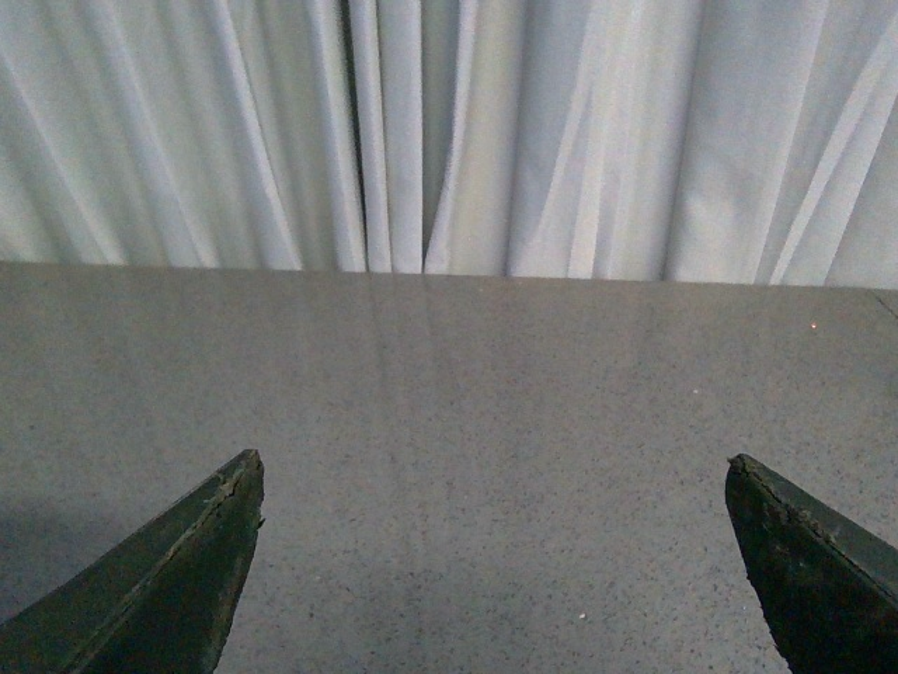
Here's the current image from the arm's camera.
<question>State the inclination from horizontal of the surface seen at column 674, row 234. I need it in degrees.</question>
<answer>84</answer>
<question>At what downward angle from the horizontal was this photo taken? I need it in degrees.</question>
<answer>32</answer>
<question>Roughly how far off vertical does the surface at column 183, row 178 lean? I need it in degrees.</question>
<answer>2</answer>
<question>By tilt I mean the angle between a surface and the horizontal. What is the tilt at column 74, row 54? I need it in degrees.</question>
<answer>88</answer>
